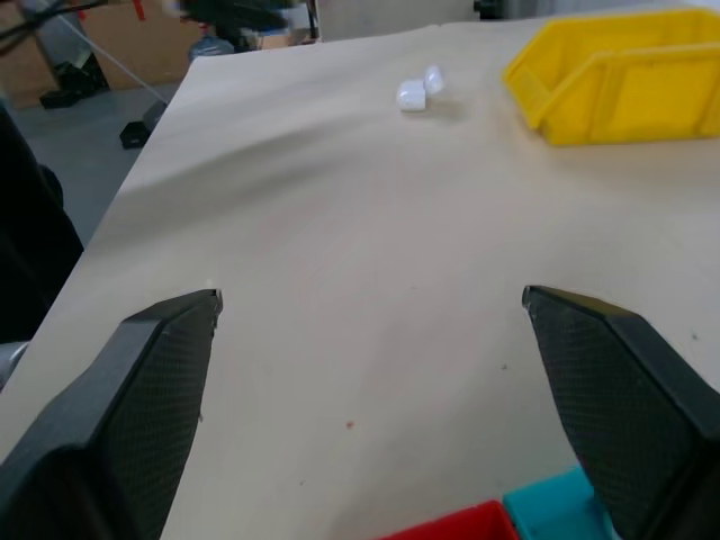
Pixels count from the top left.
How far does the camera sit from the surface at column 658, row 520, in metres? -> Close to 0.063 metres.
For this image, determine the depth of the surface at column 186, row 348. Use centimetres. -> Around 8.2 centimetres.
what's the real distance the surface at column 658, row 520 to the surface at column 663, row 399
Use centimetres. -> I get 1.8 centimetres.
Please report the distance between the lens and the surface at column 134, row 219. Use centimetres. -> That's 35.5 centimetres.
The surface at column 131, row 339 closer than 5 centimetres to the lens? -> No.
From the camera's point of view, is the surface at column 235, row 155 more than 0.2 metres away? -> Yes.
